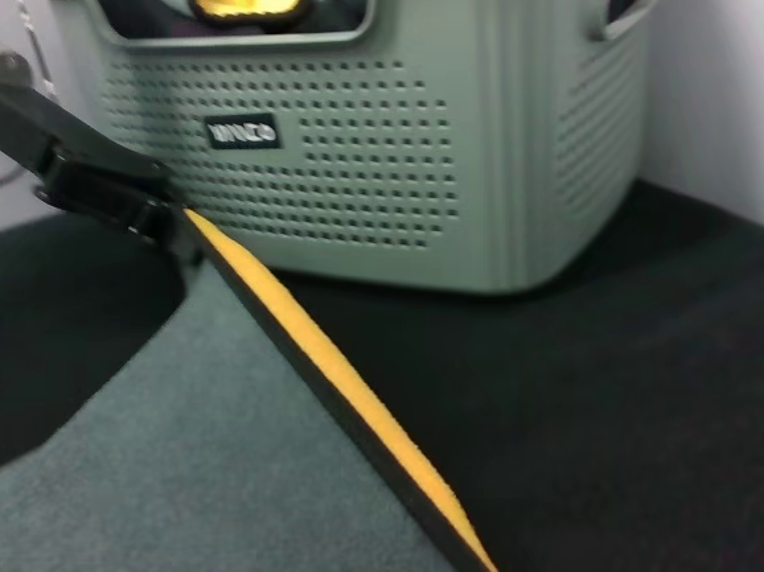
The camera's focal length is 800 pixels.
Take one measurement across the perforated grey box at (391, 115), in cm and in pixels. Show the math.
Physical size: about 36.6 cm
Endpoints: (89, 115), (643, 115)
Size in pixels = 643 - 89 = 554 px
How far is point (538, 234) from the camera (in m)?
0.437
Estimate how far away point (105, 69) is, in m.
0.513
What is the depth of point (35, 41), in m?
0.647
